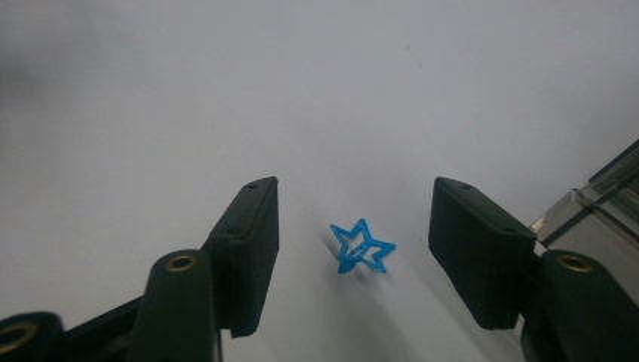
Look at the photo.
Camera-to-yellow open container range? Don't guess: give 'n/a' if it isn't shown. n/a
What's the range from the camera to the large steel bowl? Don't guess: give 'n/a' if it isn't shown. n/a
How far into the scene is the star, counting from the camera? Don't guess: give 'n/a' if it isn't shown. 146 millimetres.
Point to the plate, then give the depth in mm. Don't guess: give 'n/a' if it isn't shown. n/a
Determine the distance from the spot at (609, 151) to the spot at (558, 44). 92 millimetres.
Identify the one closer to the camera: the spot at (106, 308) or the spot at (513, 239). The spot at (513, 239).
